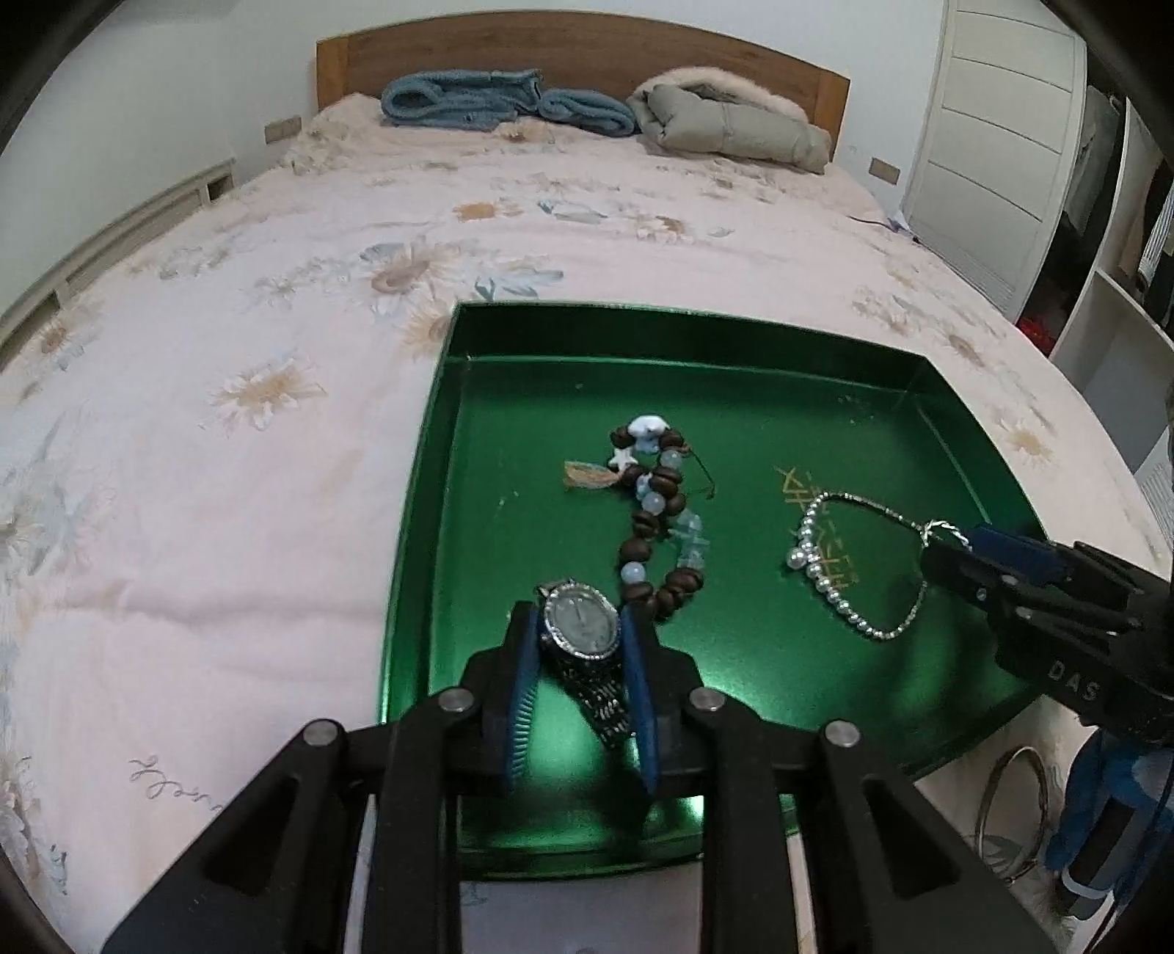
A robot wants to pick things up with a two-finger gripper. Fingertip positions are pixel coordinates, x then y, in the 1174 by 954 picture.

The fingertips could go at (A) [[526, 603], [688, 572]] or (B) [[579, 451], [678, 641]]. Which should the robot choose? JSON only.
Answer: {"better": "B", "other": "finger_hits_object"}

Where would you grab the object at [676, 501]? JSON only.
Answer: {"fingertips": [[563, 536], [726, 472]]}

